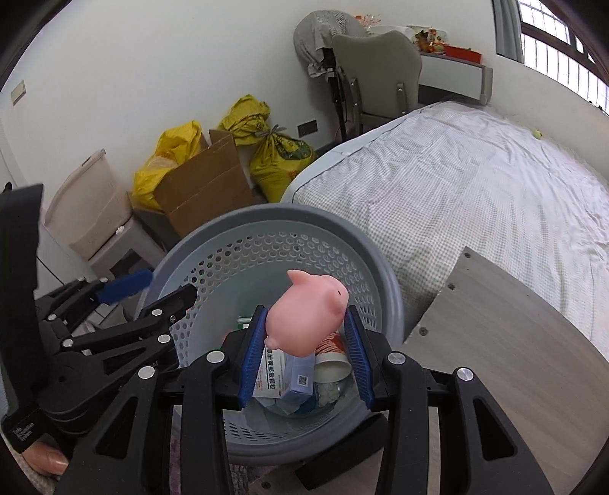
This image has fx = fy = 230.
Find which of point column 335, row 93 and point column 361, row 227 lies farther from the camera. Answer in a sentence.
For point column 335, row 93 versus point column 361, row 227, the deeper object is point column 335, row 93.

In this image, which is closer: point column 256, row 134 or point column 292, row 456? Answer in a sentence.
Of point column 256, row 134 and point column 292, row 456, nearest the camera position is point column 292, row 456.

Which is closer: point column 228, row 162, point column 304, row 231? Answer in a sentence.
In the comparison between point column 228, row 162 and point column 304, row 231, the closer to the camera is point column 304, row 231.

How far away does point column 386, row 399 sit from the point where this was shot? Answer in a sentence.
From the lens, point column 386, row 399 is about 0.062 m away.

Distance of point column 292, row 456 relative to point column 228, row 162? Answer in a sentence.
Taking depth into account, point column 228, row 162 and point column 292, row 456 are 0.980 m apart.

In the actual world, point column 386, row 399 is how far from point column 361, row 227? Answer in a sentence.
A straight line from point column 386, row 399 to point column 361, row 227 would be 0.354 m long.

